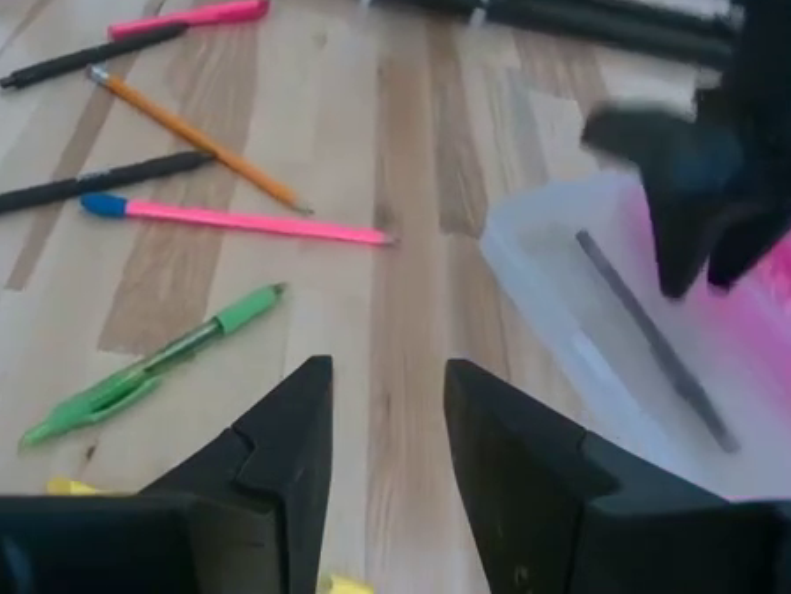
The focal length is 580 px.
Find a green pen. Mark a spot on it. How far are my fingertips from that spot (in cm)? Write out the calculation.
Where the fingertips would meet: pixel (391, 379), depth ≈ 10.9 cm
Green pen: pixel (129, 385), depth ≈ 25.8 cm
Ahead = object depth - fingertip depth = 25.8 - 10.9 = 14.9 cm
Right of the fingertips ≈ -10.3 cm
Down from the fingertips ≈ 2.8 cm
Total distance = √(ahead² + right² + down²) = √(14.9² + (-10.3)² + 2.8²) = 18.3 cm
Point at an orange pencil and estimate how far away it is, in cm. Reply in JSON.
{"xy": [277, 189], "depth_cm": 35.2}
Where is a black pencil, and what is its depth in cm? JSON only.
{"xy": [161, 168], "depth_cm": 34.2}
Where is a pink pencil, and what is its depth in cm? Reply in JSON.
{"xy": [106, 205], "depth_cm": 31.5}
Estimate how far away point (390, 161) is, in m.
0.393
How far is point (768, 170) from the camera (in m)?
0.249
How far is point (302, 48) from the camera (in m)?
0.456
